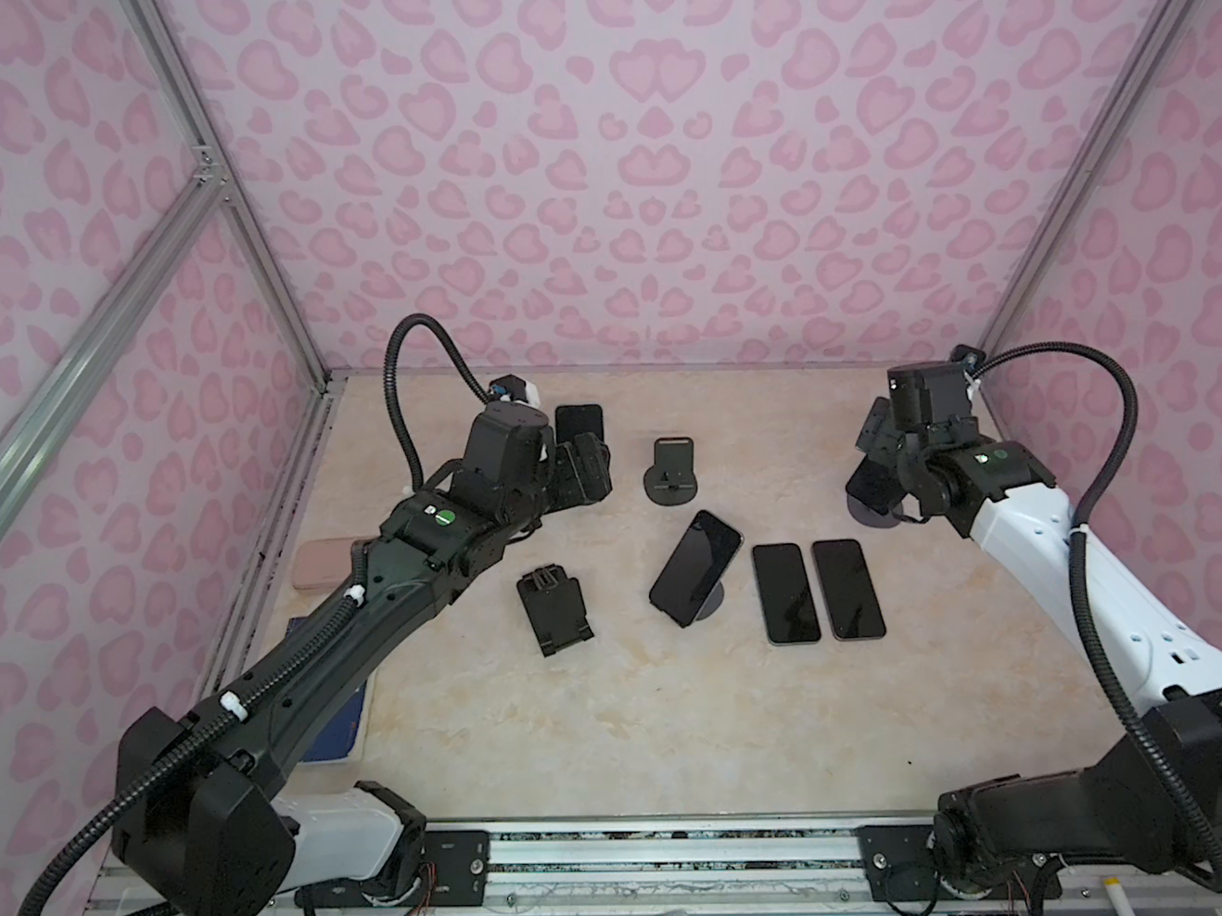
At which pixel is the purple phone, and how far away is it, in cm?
(784, 590), 95.2 cm
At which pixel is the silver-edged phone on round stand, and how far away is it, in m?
(849, 599), 0.947 m
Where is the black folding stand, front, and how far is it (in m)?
(553, 600), 0.865 m
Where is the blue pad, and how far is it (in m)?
(349, 732), 0.820 m
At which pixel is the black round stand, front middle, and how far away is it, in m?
(715, 605), 0.946 m
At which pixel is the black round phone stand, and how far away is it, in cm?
(669, 483), 102.3 cm
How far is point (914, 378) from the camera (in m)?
0.636
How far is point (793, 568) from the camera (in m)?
0.977
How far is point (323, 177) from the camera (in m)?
0.979
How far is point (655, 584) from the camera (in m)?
0.929
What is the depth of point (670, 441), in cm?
99.8
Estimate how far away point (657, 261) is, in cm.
109.9
